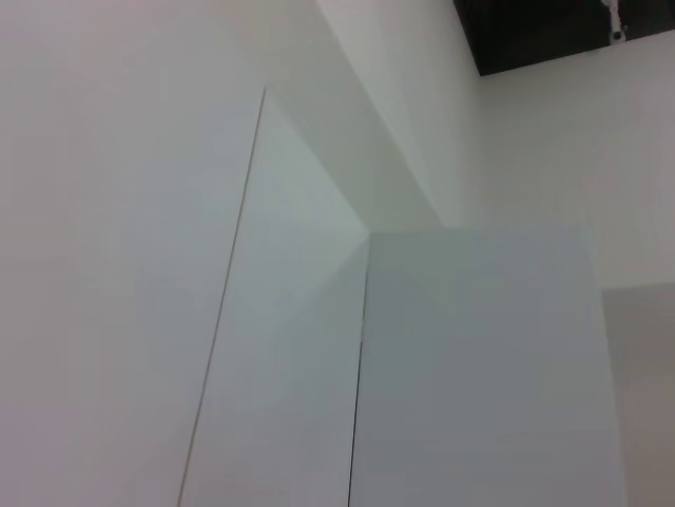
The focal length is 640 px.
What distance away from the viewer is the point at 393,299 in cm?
109.9

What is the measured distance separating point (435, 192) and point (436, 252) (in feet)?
1.991

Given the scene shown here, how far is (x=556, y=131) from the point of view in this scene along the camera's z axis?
2277mm

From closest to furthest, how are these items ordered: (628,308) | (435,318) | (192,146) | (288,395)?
1. (192,146)
2. (288,395)
3. (435,318)
4. (628,308)

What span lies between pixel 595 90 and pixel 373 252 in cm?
155.4

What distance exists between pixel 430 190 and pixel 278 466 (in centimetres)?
102.7

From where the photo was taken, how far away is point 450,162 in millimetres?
1895

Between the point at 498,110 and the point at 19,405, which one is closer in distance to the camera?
the point at 19,405

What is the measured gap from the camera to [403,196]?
4.669ft

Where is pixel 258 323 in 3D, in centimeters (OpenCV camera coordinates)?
(-8.6, 8.1, 77.3)

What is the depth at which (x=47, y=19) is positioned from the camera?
20.20 inches

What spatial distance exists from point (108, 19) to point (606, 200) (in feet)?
6.023

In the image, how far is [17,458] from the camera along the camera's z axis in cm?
44.8

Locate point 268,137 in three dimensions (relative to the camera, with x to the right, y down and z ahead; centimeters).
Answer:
(-8.2, -15.6, 84.4)

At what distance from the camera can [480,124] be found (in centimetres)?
238.3

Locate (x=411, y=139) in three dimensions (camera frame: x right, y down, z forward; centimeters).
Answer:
(19.6, -28.1, 155.0)

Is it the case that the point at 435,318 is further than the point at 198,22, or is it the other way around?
the point at 435,318

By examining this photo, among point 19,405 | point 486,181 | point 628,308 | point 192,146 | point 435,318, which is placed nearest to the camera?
point 19,405

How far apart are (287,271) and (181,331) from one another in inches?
9.74

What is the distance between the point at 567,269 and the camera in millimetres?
1024

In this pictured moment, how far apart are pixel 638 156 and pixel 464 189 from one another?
23.46 inches

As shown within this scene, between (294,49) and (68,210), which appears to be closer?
(68,210)

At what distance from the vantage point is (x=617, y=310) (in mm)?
1859
